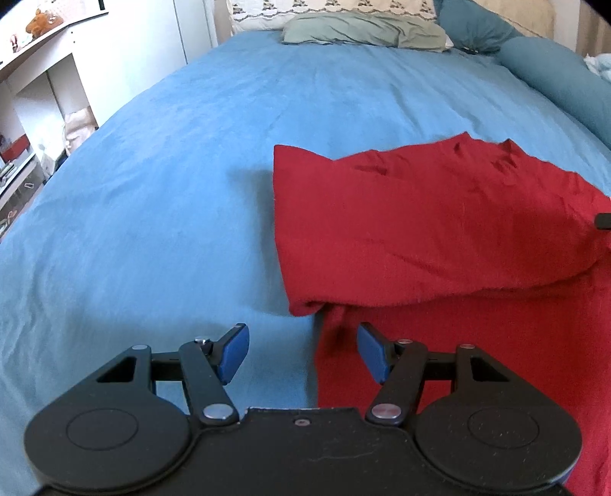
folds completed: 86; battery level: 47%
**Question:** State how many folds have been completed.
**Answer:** 86 folds have been completed.

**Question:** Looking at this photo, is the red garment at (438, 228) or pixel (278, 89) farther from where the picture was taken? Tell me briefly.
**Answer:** That's pixel (278, 89).

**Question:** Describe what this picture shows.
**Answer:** A black gripper with blue fingertips is held over a bed with a blue cover, where a red garment lies partly folded and several pillows rest at the far end.

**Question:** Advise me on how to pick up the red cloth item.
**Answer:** Pinch a folded edge gently and lift slowly so that the fabric doesn't bunch up or unfold.

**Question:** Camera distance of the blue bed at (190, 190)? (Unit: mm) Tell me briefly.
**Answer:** Its depth is about 227 millimetres.

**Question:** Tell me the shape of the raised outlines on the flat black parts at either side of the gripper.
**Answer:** They are round, like circles.

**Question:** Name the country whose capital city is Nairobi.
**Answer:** Nairobi is the capital of Kenya.

